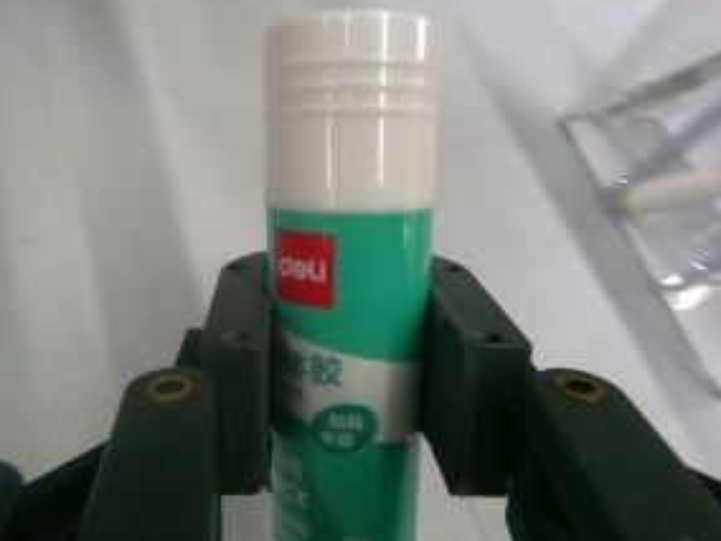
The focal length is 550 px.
depth at the glue stick at (346, 280) ... 8.1 cm.
depth at the spot at pixel (412, 77) ... 8.0 cm.
depth at the holder at (717, 242) ... 24.0 cm.
depth at the spot at pixel (542, 336) ... 19.1 cm.
depth at the spot at pixel (402, 521) ... 9.2 cm.
depth at the spot at pixel (468, 29) ... 25.9 cm.
